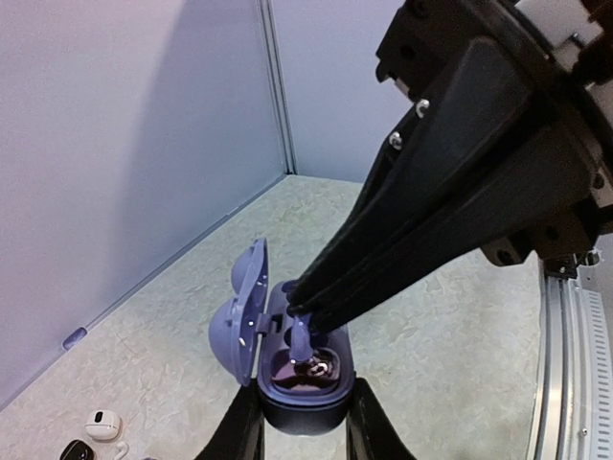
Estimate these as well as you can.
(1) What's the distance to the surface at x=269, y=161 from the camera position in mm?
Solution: approx. 971 millimeters
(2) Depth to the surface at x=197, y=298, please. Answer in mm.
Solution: approx. 567 millimeters
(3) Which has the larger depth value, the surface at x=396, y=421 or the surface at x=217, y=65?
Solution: the surface at x=217, y=65
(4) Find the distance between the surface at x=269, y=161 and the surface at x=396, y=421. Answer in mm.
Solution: approx. 798 millimeters
